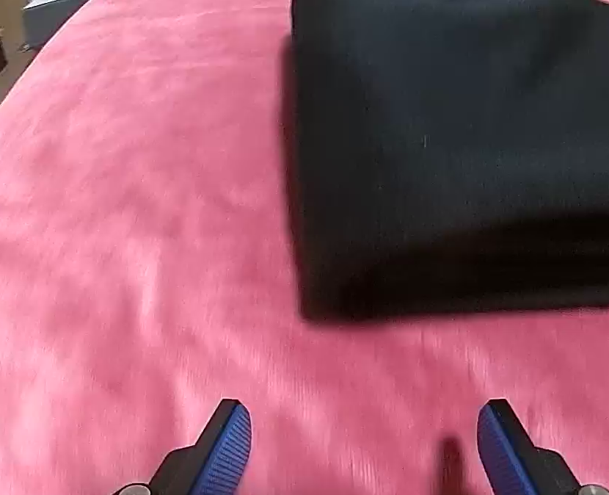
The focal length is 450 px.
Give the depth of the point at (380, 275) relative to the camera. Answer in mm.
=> The point at (380, 275) sits about 138 millimetres away.
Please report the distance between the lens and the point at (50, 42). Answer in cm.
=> Around 36.4 centimetres.
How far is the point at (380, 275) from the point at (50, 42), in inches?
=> 16.5 inches
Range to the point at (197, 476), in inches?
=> I'd estimate 3.2 inches.
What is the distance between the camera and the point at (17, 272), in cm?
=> The depth is 16.8 centimetres.
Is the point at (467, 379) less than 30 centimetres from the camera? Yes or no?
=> Yes
